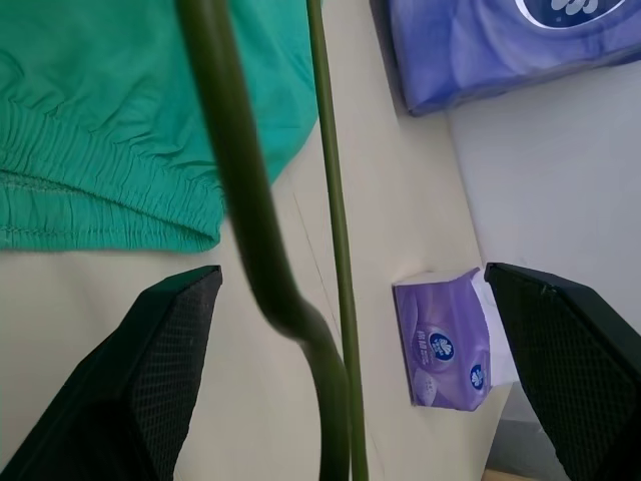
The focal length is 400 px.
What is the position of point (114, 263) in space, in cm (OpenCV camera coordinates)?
(-8.3, 0.9, 16.1)

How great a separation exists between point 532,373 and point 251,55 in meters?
0.221

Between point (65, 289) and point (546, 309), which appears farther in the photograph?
point (65, 289)

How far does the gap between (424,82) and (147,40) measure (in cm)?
30.4

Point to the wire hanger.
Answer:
(241,199)

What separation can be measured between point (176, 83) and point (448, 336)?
29.4 centimetres

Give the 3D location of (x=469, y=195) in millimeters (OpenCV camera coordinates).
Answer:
(225, -66, 583)

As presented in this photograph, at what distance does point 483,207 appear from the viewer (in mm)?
579

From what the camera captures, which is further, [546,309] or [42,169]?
[42,169]

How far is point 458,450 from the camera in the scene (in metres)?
0.460

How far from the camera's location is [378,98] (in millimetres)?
405

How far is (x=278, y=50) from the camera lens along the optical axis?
0.837ft

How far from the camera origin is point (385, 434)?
1.089 ft

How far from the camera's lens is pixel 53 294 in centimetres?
14.1

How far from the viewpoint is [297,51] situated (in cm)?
27.6

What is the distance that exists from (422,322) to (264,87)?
0.803 feet

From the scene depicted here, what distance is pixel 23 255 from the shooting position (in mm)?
135

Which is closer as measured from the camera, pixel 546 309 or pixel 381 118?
pixel 546 309
